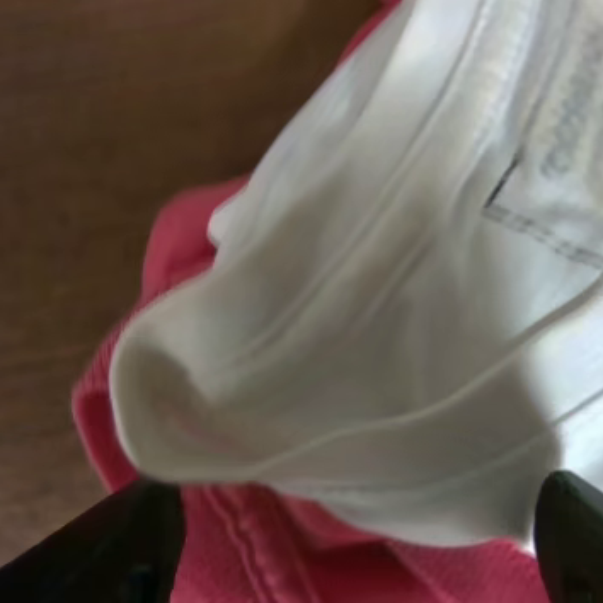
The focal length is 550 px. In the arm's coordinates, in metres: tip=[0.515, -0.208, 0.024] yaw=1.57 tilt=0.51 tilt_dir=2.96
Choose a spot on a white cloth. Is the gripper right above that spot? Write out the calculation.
White cloth: at (562, 237)
Spot straight below the gripper: (358, 497)
Offset right in the picture: about 0.033 m
Offset up in the picture: about 0.044 m
Picture right, in the arm's axes = (cos(yaw), sin(yaw)) = (cos(1.57), sin(1.57)) = (0.001, 1.000)
Picture up, in the arm's axes = (-sin(yaw), cos(yaw)) = (-1.000, 0.001)
Move = offset right * picture right + offset up * picture up = 0.033 * (0.001, 1.000) + 0.044 * (-1.000, 0.001) = (-0.044, 0.033) m
Goal = tip + move = (0.515, -0.208) + (-0.044, 0.033) = (0.471, -0.175) m
Length of the move = sqrt((-0.044)^2 + 0.033^2) = 0.055 m
Lined up (within 0.02 m)? 0.055 >= 0.02, so no
